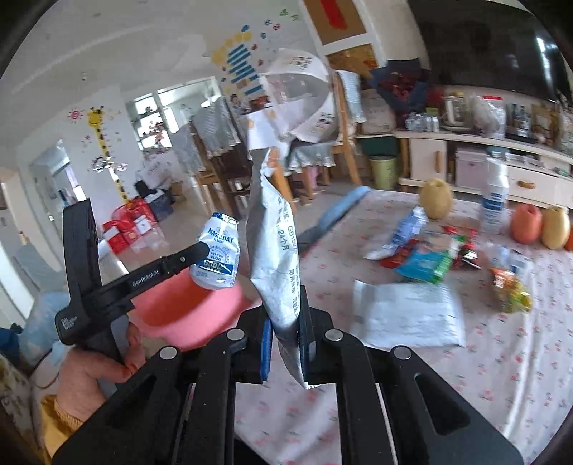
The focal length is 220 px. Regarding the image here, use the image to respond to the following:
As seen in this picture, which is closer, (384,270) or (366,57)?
(384,270)

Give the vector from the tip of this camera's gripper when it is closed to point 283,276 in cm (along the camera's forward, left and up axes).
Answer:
(-4.4, 0.3, 2.1)

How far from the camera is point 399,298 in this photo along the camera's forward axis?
23.5 cm

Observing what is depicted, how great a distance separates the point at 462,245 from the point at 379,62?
1.59 m

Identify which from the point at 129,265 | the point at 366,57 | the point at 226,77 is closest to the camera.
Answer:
the point at 366,57

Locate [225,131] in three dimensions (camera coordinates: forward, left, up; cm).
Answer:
(119.5, 38.4, 64.5)

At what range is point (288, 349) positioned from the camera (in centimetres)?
9.8

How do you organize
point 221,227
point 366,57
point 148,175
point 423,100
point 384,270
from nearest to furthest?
point 221,227
point 384,270
point 423,100
point 366,57
point 148,175

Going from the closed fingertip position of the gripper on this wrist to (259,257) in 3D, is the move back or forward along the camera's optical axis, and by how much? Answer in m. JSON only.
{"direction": "back", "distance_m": 0.047}

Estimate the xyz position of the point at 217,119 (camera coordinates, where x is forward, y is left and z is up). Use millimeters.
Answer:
(1175, 433, 724)

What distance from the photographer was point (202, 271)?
0.23 meters

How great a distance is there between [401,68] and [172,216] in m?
3.06

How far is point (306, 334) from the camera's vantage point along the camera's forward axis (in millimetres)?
80

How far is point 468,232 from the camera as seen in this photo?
0.28 meters

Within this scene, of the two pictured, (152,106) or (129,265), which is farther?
(152,106)

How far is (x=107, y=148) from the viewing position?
214.7cm

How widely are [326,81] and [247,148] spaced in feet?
2.14

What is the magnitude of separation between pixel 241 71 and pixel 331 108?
1534 mm

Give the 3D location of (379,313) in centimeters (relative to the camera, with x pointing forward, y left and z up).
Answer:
(23.1, -10.6, -8.9)

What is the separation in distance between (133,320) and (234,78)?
2.70 m

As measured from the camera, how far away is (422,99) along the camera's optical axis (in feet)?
3.34

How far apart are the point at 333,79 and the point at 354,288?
1303mm

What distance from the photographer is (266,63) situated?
170.1 cm

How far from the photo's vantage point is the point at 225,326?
1.083ft

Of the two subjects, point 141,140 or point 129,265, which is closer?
point 129,265

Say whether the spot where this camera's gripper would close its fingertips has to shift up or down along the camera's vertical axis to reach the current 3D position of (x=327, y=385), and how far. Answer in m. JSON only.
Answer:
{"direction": "down", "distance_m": 0.126}

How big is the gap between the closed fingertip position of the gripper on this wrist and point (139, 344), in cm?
14.9
